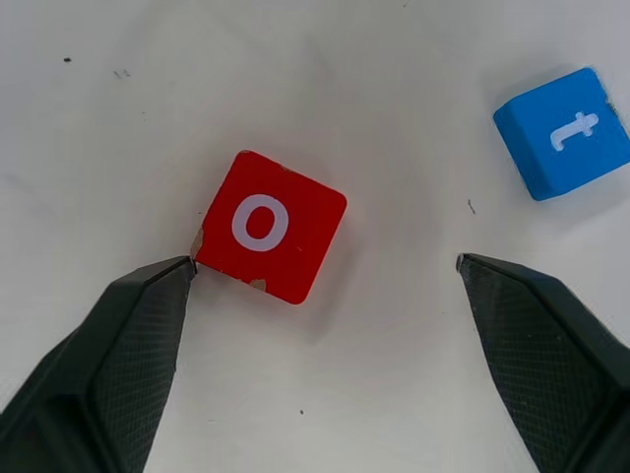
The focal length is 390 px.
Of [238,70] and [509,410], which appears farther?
[238,70]

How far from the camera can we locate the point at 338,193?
0.101 metres

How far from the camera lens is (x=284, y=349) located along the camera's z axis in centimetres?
10.8

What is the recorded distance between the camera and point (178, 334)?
87 millimetres

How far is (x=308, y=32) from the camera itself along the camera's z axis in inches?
4.58

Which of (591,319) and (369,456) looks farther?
(369,456)

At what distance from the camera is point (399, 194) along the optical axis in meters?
0.115

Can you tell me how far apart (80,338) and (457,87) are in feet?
0.387

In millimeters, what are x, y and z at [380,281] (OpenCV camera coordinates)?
(21, 13, 112)

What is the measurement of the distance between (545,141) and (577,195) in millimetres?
24

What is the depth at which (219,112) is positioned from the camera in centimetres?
11.5

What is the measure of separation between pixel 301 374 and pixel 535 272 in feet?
0.211

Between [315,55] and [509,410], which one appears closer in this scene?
[509,410]

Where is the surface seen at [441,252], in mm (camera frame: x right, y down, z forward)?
(39, 5, 115)

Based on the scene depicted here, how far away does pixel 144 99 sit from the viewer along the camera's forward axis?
0.113 m

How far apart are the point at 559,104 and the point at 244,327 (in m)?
0.108

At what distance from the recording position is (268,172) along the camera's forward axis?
0.099 m

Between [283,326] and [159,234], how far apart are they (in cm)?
4.4

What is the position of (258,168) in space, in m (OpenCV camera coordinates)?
(-0.013, -0.017, 0.099)

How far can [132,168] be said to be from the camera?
0.364 ft

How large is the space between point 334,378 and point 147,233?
67mm
